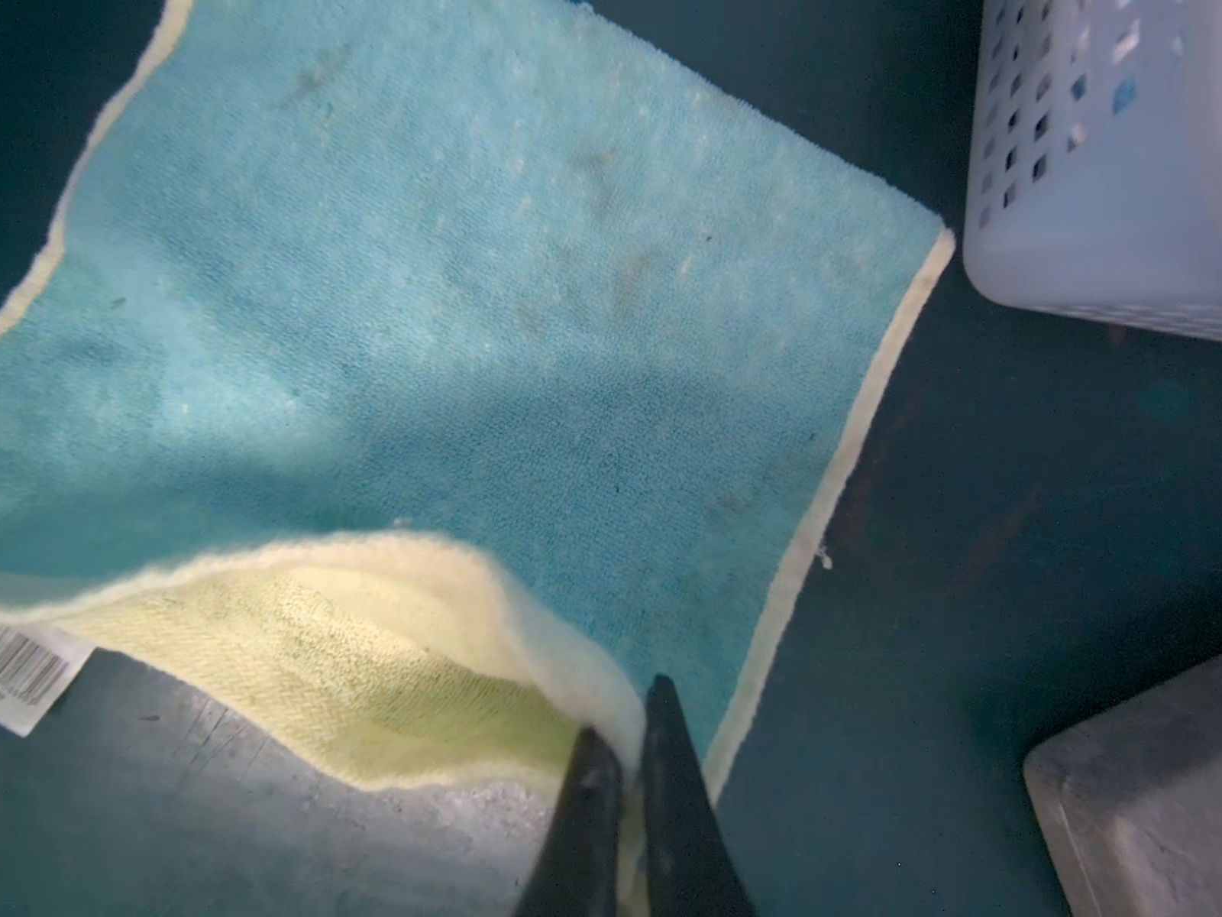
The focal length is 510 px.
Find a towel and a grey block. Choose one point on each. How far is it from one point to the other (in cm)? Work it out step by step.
Towel: pixel (400, 418), depth: about 15.5 cm
Grey block: pixel (1184, 791), depth: about 14.2 cm
Gap across the image: about 24.3 cm
Depth gap = 15.5 - 14.2 = 1.3 cm
Distance = sqrt(gap across the image^2 + depth gap^2) = sqrt(24.3^2 + 1.3^2) = 24.3 cm
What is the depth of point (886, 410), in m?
0.17
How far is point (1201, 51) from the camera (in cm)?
8.7
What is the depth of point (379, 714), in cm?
15.3
